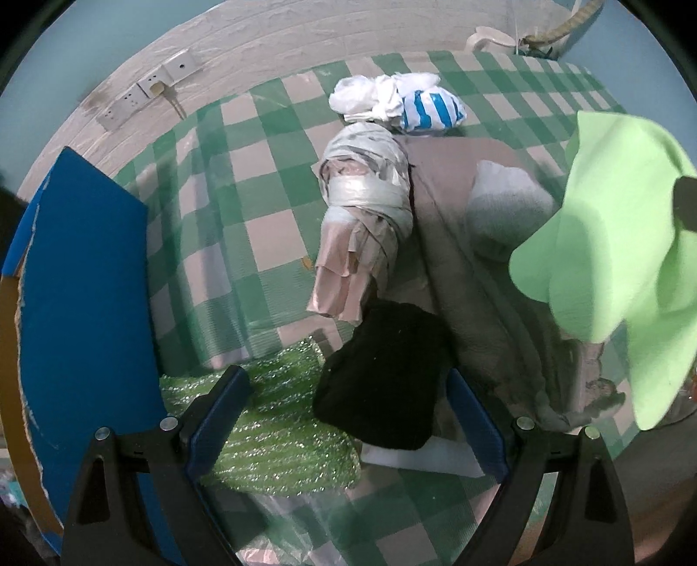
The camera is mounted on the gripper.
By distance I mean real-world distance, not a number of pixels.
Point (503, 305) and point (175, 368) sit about 21 centimetres from each other.
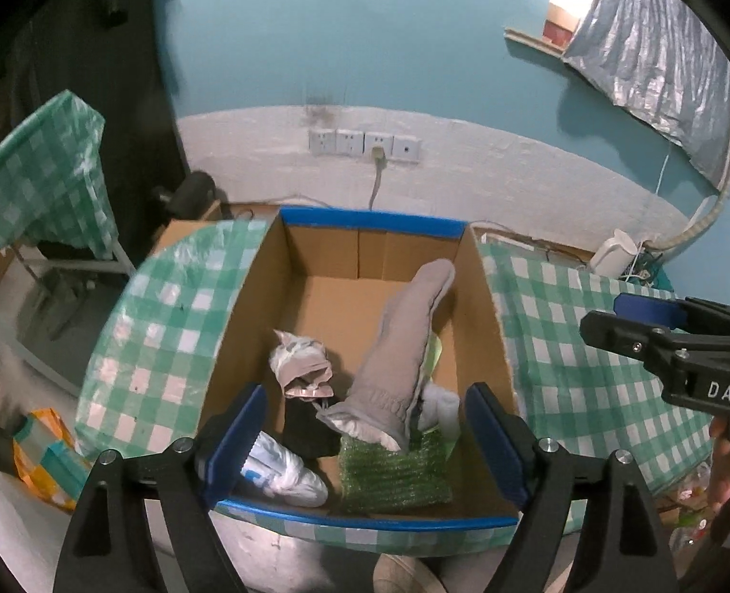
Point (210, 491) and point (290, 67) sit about 91 centimetres from each other.
